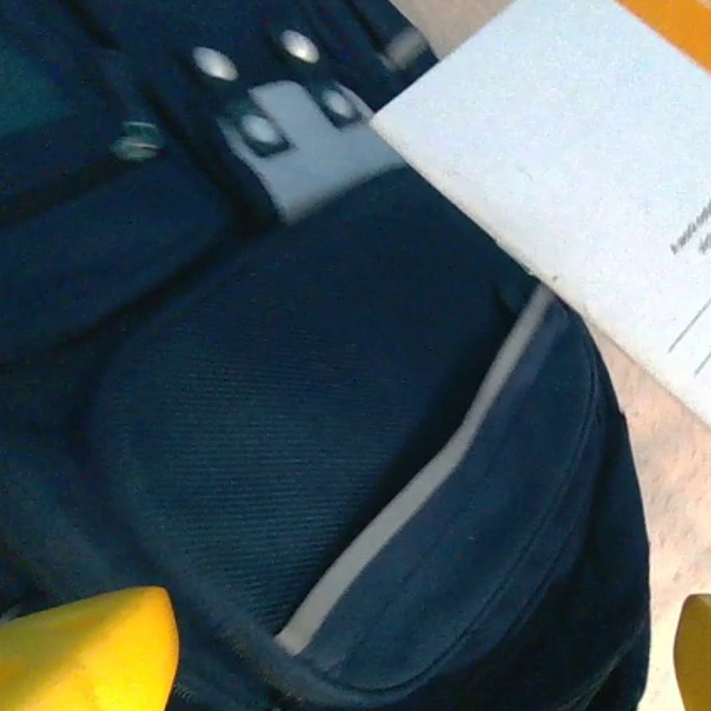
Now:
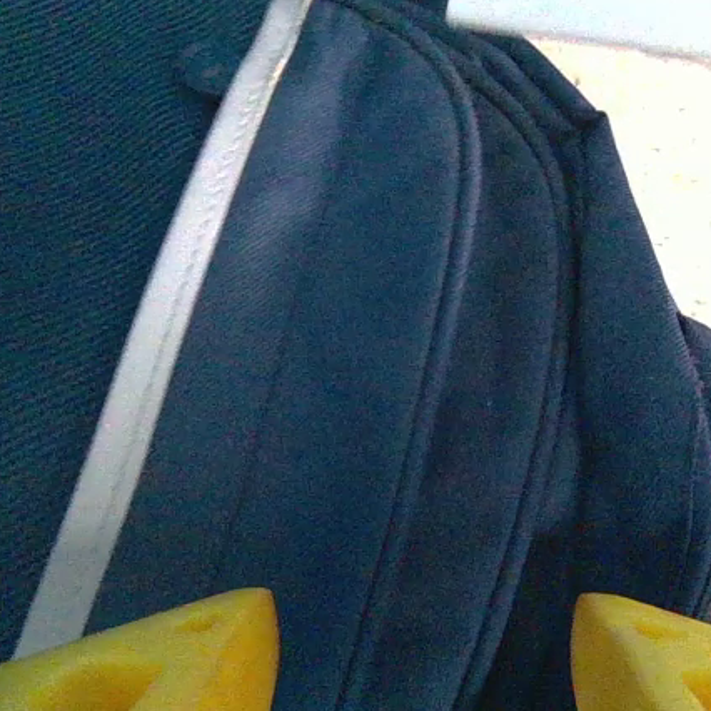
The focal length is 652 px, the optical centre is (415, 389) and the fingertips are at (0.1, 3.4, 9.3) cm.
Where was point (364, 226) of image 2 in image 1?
[548, 397]
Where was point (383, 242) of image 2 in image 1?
[554, 408]
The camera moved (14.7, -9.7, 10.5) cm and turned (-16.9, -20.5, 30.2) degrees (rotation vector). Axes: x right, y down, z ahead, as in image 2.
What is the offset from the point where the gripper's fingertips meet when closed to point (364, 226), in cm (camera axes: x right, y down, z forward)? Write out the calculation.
Same point in image 1: (548, 397)
Lens distortion: small
With the camera's turn undone = (548, 397) rotated by (16.9, 20.5, -30.2) degrees = (755, 38)
Shift in x = 755 - 364 = 391 px
Pixels from centre = 755 - 415 = 340 px
Depth = (focal length * move right - pixels from centre * move ahead) / shift = (652 * 14.7 - 340 * 10.5) / 391 = (9584.4 - 3570) / 391 = 6014.4 / 391 = 15.4 cm
Right of the camera = (x - centre x) * depth / focal length = (364 - 415) * 15.4 / 652 = -1.2 cm
Down from the camera = (y - centre y) * depth / focal length = (226 - 389) * 15.4 / 652 = -3.9 cm
Offset = (right, down, depth) - fingertips = (-1.2, -3.9, 15.4) - (0.1, 3.4, 9.3) = (-1.3, -7.3, 6.1) cm
Between the fingers? no
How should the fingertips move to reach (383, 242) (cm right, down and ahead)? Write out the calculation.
Same point in image 1: (554, 408)
Lens distortion: small
With the camera's turn undone = (554, 408) rotated by (16.9, 20.5, -30.2) degrees = (768, 45)
Shift in x = 768 - 383 = 385 px
Pixels from centre = 768 - 415 = 353 px
Depth = (focal length * move right - pixels from centre * move ahead) / shift = (652 * 14.7 - 353 * 10.5) / 385 = (9584.4 - 3706.5) / 385 = 5877.9 / 385 = 15.3 cm
Right of the camera = (x - centre x) * depth / focal length = (383 - 415) * 15.3 / 652 = -0.8 cm
Down from the camera = (y - centre y) * depth / focal length = (242 - 389) * 15.3 / 652 = -3.4 cm
Offset = (right, down, depth) - fingertips = (-0.8, -3.4, 15.3) - (0.1, 3.4, 9.3) = (-0.9, -6.8, 6.0) cm
Between the fingers? no
